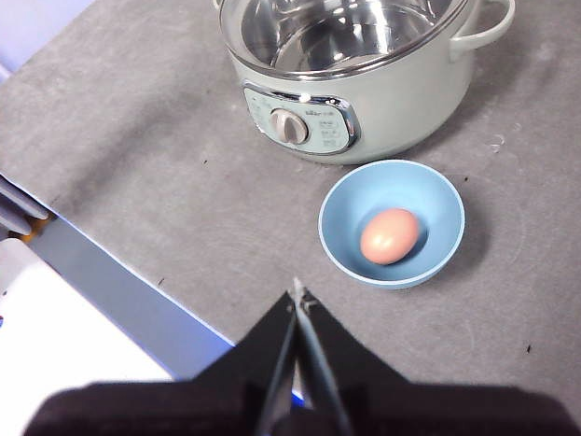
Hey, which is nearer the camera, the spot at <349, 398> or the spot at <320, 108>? spot at <349, 398>
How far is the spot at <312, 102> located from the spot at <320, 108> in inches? 0.3
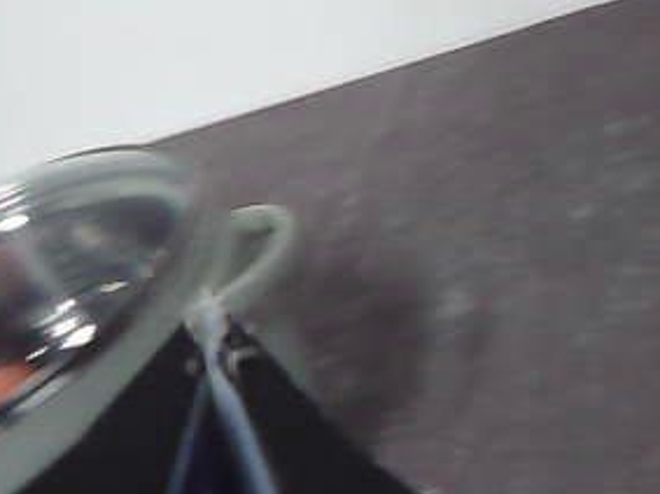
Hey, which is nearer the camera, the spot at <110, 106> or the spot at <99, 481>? spot at <99, 481>
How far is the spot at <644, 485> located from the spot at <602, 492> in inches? 0.6
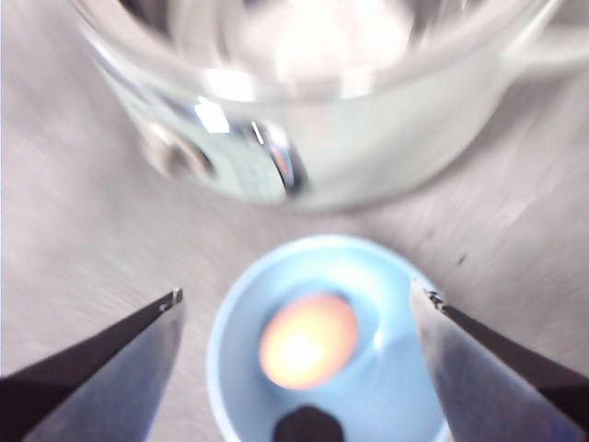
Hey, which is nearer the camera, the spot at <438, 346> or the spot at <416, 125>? spot at <438, 346>
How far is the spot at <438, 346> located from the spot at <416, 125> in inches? 3.9
